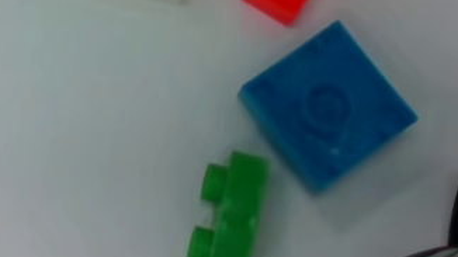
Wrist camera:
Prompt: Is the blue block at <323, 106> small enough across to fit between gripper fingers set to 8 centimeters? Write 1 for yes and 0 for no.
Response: 1

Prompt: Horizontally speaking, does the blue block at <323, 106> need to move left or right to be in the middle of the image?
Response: Left.

